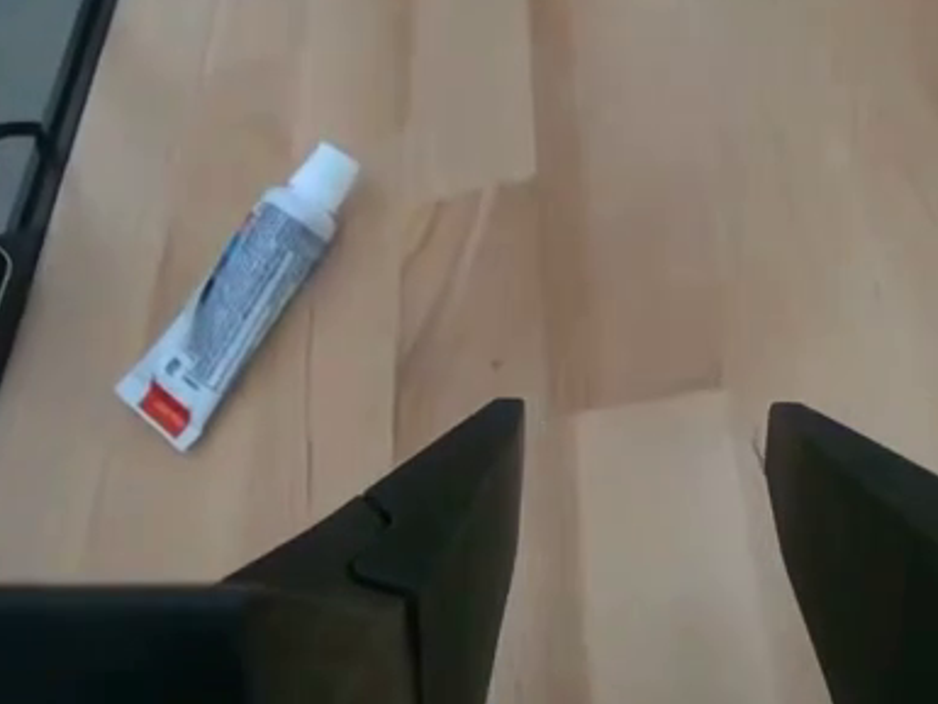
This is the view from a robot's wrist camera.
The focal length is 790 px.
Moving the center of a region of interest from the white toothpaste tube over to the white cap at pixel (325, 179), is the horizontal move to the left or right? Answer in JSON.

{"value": "right"}

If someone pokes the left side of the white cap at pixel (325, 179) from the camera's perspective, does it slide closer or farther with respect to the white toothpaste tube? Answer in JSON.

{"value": "farther"}

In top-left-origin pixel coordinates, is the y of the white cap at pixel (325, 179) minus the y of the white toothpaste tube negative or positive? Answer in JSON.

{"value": "negative"}

